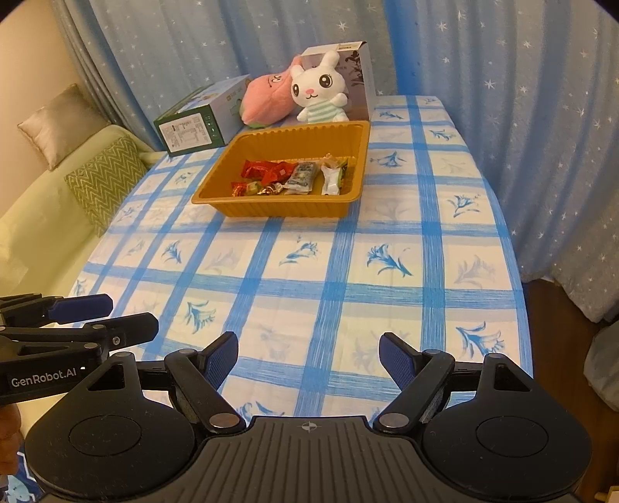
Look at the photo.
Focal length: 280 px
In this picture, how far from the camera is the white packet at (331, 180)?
451 millimetres.
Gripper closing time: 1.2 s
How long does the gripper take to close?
The gripper takes 1.2 s to close.
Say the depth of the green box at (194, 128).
646 millimetres.
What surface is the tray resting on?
A table with a blue and white checked cloth
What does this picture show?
A black robotic gripper is in front of a covered table that holds a tray of small wrapped packets, two boxes and two plush toys.
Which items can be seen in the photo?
Tray, wrapped packets, plush toys, boxes, cushions, curtains, gripper
